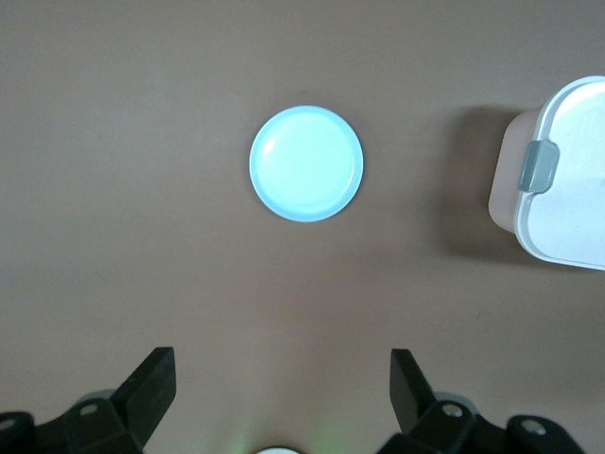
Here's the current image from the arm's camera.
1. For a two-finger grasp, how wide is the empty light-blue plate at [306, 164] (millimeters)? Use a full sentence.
Measured across, the empty light-blue plate at [306, 164] comes to 187 millimetres.
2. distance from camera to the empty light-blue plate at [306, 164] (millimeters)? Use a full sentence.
The distance between the camera and the empty light-blue plate at [306, 164] comes out to 613 millimetres.
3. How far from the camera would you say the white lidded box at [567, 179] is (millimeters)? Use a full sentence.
Seen from the camera, the white lidded box at [567, 179] lies at a depth of 465 millimetres.
